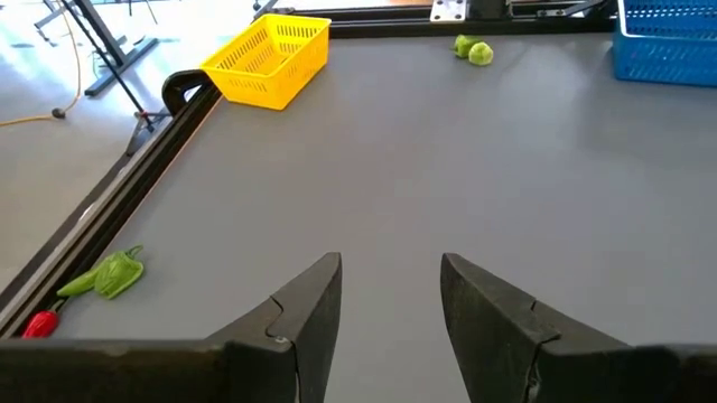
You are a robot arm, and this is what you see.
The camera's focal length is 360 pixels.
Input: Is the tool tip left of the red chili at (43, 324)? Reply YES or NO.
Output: NO
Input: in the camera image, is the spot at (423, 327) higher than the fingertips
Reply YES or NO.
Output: NO
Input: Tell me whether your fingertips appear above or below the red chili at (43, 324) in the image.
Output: above
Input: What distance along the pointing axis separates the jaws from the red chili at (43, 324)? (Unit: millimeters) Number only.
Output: 134
